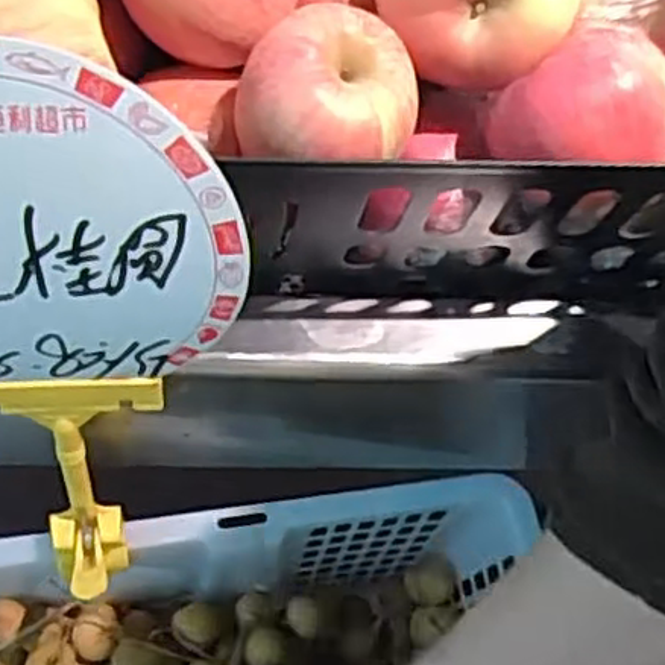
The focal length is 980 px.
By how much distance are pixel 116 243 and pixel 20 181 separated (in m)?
0.04

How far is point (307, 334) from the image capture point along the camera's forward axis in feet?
1.39

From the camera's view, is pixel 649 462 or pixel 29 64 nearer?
pixel 29 64

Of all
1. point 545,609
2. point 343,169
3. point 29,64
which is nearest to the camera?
point 29,64

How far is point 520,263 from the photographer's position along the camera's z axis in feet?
1.40

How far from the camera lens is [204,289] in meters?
0.35

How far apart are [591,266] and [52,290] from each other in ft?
0.75

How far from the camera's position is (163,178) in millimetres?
312

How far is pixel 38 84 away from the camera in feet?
0.95

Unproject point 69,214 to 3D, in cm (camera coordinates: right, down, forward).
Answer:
(-8.8, -3.9, 31.8)

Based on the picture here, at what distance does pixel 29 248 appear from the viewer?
0.33 metres

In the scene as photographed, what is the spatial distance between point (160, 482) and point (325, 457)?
9.2 cm

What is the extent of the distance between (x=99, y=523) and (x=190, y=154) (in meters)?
0.24

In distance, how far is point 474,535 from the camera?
1.930 feet

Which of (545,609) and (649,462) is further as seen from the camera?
(545,609)

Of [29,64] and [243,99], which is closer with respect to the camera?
[29,64]

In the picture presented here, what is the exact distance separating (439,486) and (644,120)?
0.25 meters

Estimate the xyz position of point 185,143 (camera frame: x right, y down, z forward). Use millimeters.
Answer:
(-46, -60, 305)

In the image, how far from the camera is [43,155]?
30.3 centimetres

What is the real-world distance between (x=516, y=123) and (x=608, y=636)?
7.72 inches

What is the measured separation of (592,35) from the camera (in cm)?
36.2

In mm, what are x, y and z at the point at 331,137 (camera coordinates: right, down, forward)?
(0, -67, 336)

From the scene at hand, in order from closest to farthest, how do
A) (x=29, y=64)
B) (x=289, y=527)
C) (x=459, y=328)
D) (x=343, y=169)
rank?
(x=29, y=64)
(x=343, y=169)
(x=459, y=328)
(x=289, y=527)
